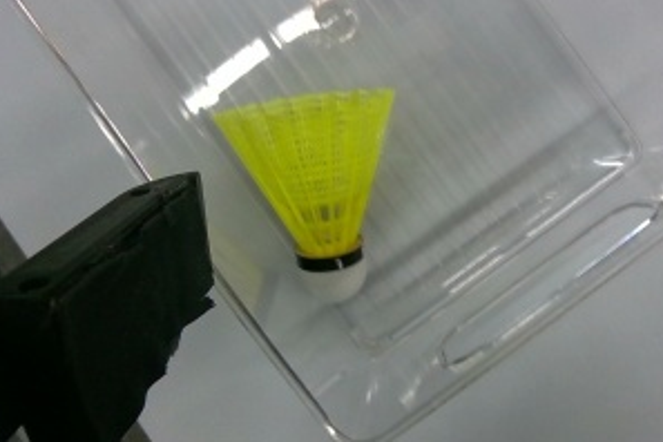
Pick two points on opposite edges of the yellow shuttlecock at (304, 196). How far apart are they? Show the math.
Physical size ≈ 7.6 cm
Opposite edges: (304, 94), (304, 280)
Apparent size = 280 − 94 = 186 px
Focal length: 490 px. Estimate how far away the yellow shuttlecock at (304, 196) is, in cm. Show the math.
Distance = focal length × physical size / apparent size = 490 × 7.6 / 186 = 20.0 cm
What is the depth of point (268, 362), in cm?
21.0
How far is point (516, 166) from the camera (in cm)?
21.3
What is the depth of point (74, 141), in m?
0.208
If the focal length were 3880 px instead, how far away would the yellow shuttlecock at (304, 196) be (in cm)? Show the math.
Distance = focal length × physical size / apparent size = 3880 × 7.6 / 186 = 158.5 cm
